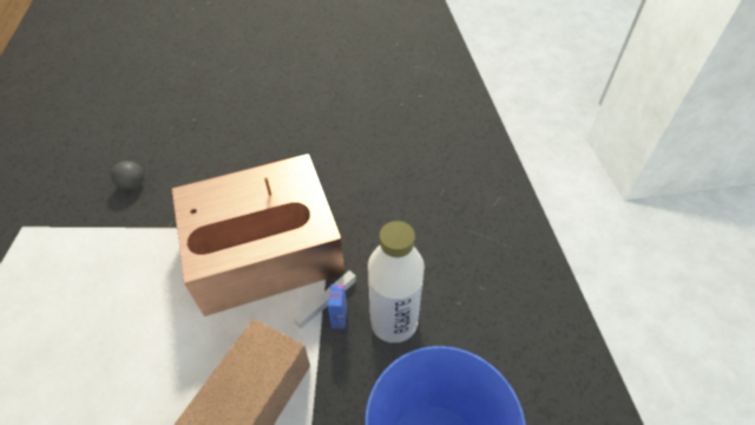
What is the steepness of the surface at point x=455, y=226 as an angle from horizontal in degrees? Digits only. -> 0
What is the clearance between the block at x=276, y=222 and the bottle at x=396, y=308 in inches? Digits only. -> 2.3
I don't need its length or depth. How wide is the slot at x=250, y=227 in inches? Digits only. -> 1.6
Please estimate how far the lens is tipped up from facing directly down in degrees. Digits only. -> 39
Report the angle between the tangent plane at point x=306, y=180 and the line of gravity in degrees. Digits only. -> 90
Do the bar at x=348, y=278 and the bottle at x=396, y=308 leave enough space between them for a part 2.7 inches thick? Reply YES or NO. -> NO
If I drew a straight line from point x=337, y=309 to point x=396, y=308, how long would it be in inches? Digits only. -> 2.7
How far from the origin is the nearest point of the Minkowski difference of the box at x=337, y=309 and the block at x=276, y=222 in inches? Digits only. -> 1.5
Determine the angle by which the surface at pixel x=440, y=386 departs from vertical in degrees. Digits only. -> 11
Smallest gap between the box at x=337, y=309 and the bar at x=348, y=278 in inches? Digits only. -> 0.3
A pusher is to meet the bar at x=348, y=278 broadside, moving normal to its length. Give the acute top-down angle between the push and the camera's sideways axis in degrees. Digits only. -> 45
